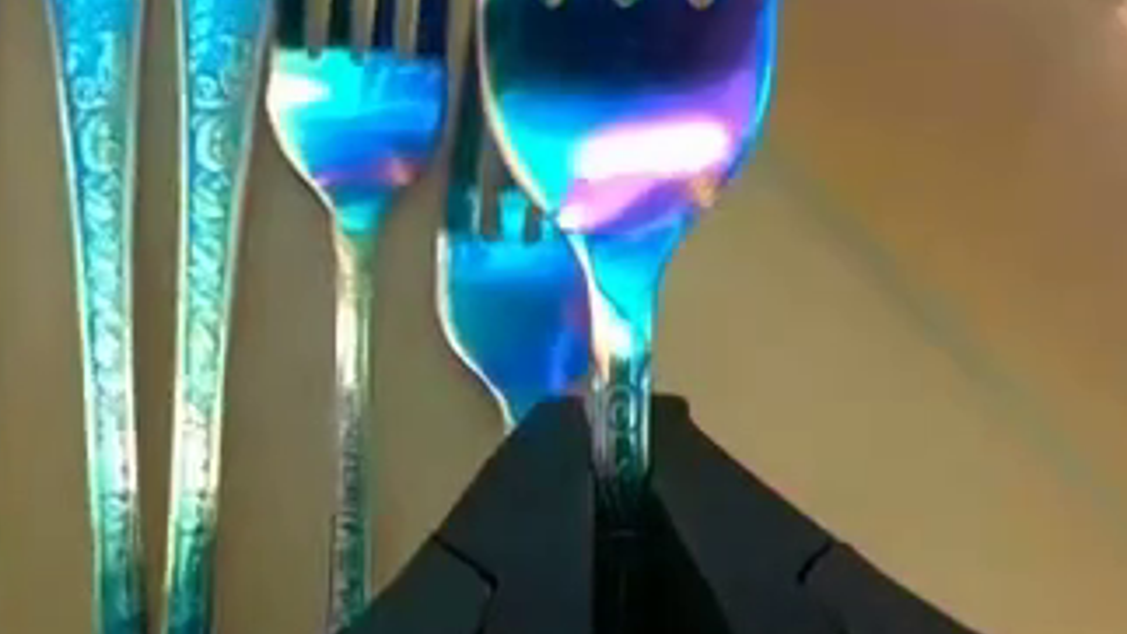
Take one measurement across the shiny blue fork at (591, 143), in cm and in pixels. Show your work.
True size ~ 2.1 cm
Endpoints: (498, 140), (746, 150)
Size in pixels = sqrt((746 - 498)**2 + (150 - 140)**2) = 248 px
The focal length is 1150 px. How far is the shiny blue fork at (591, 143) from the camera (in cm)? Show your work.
Depth = focal length * true size / size in pixels = 1150 * 2.1 / 248 = 9.7 cm
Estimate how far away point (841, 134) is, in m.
0.154
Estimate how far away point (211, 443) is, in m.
0.143
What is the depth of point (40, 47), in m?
0.152
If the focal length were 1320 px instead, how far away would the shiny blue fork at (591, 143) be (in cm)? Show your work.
Depth = focal length * true size / size in pixels = 1320 * 2.1 / 248 = 11.2 cm
